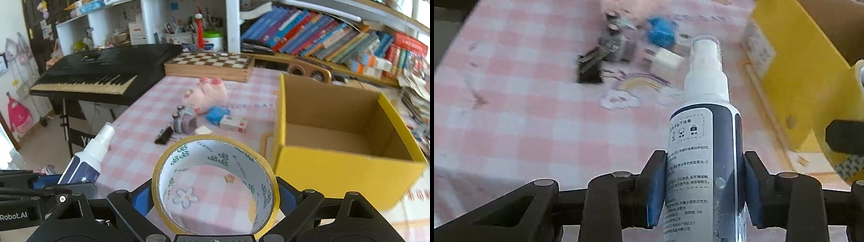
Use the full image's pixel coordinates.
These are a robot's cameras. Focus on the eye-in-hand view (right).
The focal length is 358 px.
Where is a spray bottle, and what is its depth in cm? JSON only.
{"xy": [704, 139], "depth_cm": 12.7}
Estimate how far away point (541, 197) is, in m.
0.082
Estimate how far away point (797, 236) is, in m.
0.069
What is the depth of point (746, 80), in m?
0.466
